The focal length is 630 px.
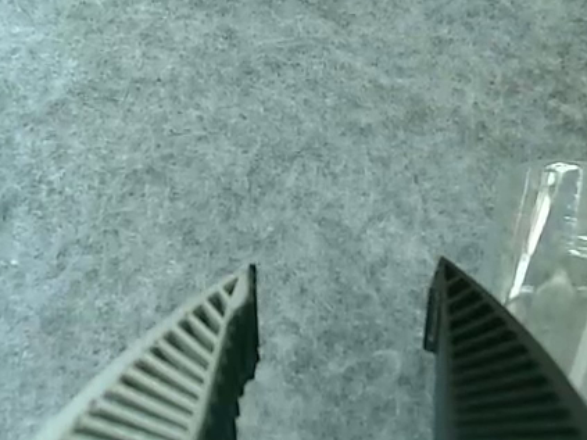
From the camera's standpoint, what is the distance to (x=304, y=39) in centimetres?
20.9

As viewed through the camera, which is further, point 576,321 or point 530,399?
point 576,321

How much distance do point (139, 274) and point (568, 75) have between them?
15.0 centimetres

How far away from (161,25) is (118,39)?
0.048 ft

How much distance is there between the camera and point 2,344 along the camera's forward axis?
17.8 cm

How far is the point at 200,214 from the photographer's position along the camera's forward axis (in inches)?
7.59

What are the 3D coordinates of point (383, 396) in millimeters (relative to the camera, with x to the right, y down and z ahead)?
(25, 49, 174)

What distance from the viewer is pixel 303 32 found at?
0.690 feet

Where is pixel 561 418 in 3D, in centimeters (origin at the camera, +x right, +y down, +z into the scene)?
(3.6, 2.7, 8.3)

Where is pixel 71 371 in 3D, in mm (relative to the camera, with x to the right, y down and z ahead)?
(-60, 41, 175)

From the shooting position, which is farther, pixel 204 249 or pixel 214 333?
pixel 204 249

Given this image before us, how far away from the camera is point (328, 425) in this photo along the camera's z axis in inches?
6.79

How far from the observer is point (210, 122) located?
19.9 centimetres

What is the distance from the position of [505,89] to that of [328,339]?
0.100 m

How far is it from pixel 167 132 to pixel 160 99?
1.2 centimetres

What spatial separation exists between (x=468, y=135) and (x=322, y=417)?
9.7 centimetres

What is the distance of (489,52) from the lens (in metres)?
0.207

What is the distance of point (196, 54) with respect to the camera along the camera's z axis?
20.8 cm

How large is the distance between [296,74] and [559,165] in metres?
0.088

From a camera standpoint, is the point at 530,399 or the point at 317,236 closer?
the point at 530,399

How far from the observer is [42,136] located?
0.200 m
